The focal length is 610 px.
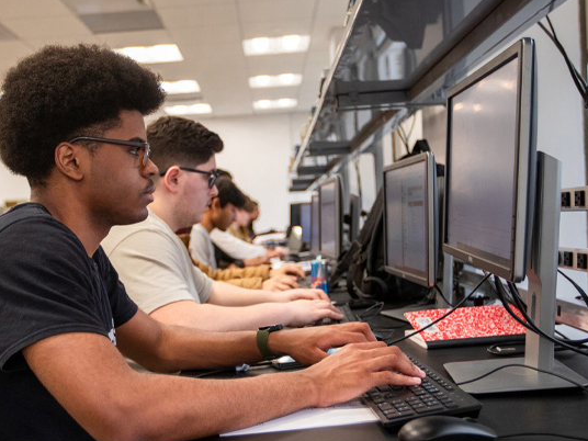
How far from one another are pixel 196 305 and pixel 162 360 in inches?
12.6

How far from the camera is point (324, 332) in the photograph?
1.13m

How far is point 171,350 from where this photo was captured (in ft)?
4.18

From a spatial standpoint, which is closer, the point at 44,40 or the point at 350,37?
the point at 350,37

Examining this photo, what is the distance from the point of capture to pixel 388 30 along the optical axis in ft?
4.97

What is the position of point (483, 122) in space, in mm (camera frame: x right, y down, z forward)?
(325, -169, 1049)

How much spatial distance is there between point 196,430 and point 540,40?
218 cm

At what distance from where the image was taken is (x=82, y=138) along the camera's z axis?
1009mm

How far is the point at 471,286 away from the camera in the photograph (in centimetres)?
188

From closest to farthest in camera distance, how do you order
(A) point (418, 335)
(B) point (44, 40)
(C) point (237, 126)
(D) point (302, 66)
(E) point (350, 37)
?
(A) point (418, 335), (E) point (350, 37), (B) point (44, 40), (D) point (302, 66), (C) point (237, 126)

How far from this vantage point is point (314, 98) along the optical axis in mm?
8823

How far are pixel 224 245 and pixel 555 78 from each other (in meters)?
2.59

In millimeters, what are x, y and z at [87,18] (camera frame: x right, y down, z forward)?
(-1614, -1582, 4827)

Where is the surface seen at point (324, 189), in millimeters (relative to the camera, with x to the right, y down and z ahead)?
(165, -170, 3329)

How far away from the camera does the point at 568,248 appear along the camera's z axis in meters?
1.14

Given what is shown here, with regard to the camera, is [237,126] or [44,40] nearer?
[44,40]

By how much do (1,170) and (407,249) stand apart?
33.5 ft

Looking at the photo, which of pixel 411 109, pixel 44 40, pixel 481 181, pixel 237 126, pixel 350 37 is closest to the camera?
pixel 481 181

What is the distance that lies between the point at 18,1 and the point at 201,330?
397 centimetres

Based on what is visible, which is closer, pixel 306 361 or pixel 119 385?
pixel 119 385

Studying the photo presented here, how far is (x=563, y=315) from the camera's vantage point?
127cm

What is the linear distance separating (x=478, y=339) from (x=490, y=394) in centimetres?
35

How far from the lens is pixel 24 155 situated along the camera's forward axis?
102 cm
